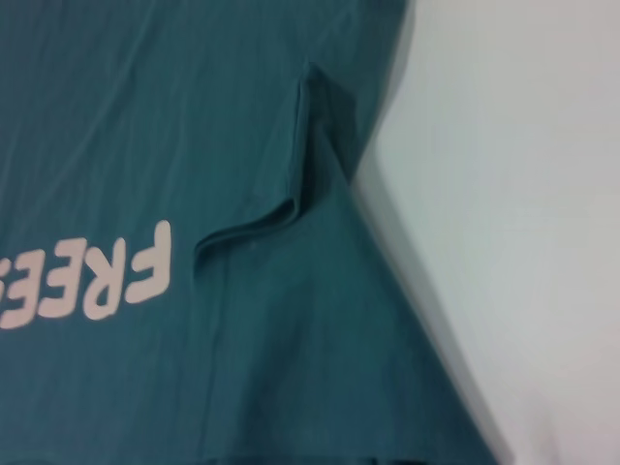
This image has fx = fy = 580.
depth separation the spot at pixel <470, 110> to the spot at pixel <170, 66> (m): 0.128
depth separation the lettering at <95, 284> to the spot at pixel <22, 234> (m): 0.058
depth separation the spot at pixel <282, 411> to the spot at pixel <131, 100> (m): 0.152
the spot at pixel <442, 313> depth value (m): 0.252
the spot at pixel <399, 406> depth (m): 0.238
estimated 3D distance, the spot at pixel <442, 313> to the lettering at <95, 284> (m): 0.225
